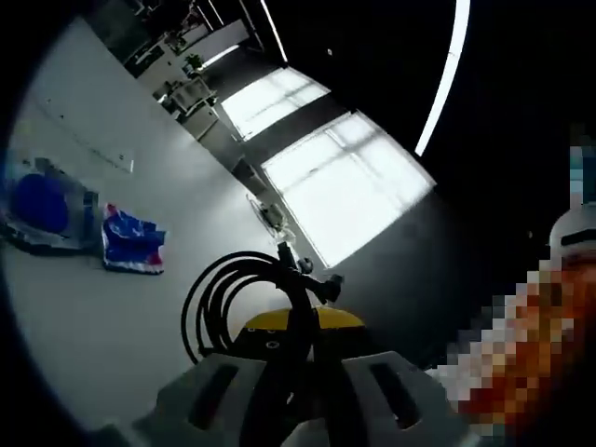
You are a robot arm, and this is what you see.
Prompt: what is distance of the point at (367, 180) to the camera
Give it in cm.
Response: 240.1 centimetres

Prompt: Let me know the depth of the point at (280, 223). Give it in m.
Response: 1.622 metres

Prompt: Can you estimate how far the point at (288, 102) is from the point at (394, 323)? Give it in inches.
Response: 149.6 inches

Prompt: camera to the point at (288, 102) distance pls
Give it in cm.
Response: 317.1 centimetres

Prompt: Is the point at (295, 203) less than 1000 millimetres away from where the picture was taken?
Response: no

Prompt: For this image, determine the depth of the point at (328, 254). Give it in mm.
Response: 2238 millimetres

